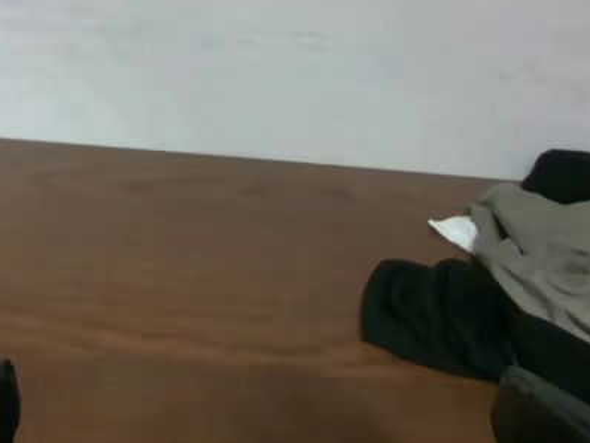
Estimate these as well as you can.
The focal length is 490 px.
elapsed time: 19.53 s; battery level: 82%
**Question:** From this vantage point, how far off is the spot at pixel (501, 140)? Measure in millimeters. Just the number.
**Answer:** 617

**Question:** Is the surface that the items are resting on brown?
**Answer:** Yes, it is brown.

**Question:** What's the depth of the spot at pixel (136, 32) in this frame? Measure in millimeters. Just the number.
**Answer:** 522

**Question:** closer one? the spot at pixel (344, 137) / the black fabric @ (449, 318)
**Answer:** black fabric @ (449, 318)

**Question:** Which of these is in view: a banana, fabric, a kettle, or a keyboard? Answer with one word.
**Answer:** Fabric

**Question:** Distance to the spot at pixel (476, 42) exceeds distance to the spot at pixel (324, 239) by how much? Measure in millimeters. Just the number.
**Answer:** 88

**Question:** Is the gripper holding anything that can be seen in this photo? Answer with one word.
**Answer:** No

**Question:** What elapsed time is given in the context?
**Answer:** The elapsed time is 19.53 s.

